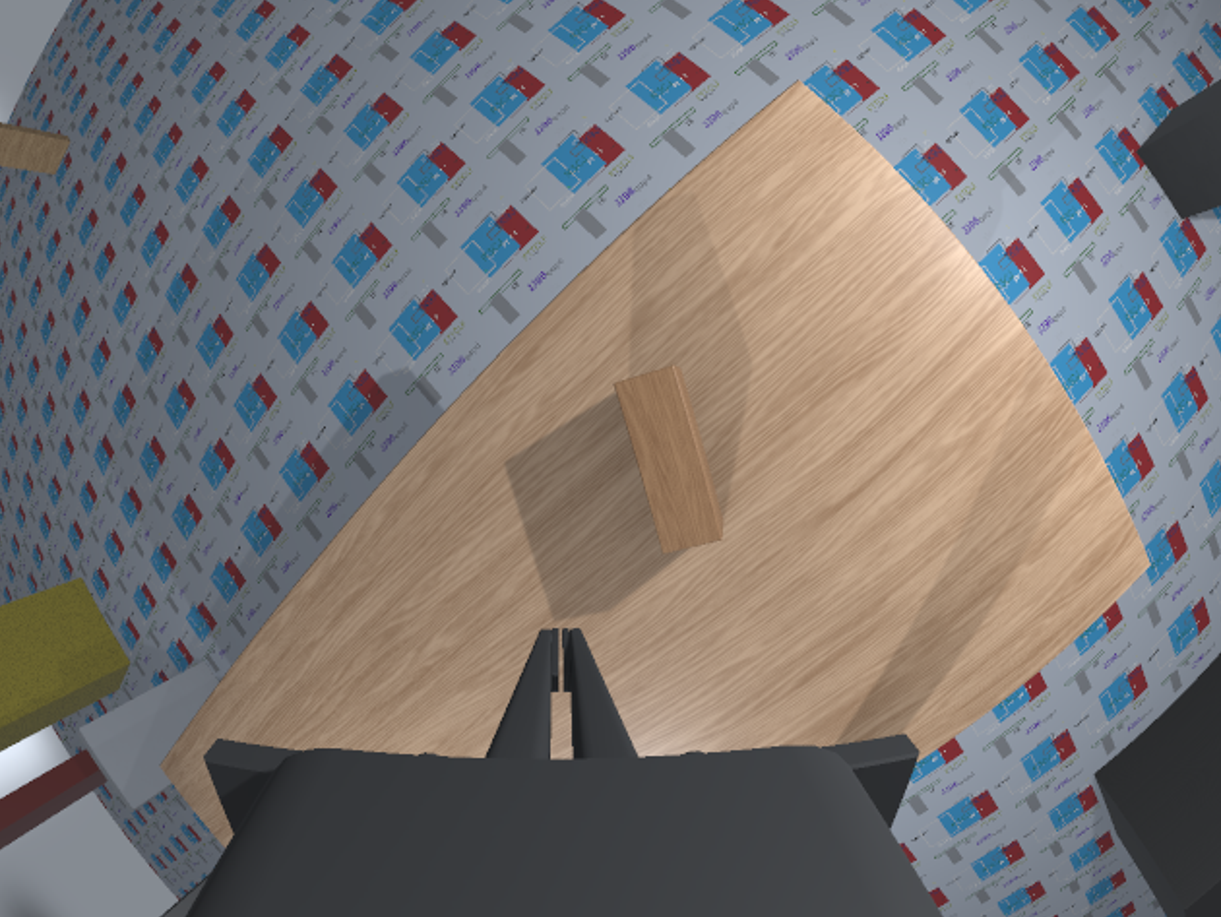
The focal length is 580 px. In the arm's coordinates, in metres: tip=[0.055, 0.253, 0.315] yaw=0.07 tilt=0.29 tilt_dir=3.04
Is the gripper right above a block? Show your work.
Block: at (671, 458)
Spot straight below the gripper: (676, 469)
Gap right in the image ≈ -0.003 m
Gap up in the image ≈ 0.008 m
Image right, in the arm's axes = (cos(yaw), sin(yaw)) = (cos(0.07), sin(0.07)) = (0.998, 0.070)
Image up, in the arm's axes = (-sin(yaw), cos(yaw)) = (-0.070, 0.998)
Move = gap right × image right + gap up × image up = -0.003 × (0.998, 0.070) + 0.008 × (-0.070, 0.998) = (-0.004, 0.008) m
Target = tip + move = (0.055, 0.253) + (-0.004, 0.008) = (0.051, 0.261) m
Length of the move = √((-0.004)² + 0.008²) = 0.009 m
Lined up (within 0.02 m)? 0.009 < 0.02, so yes
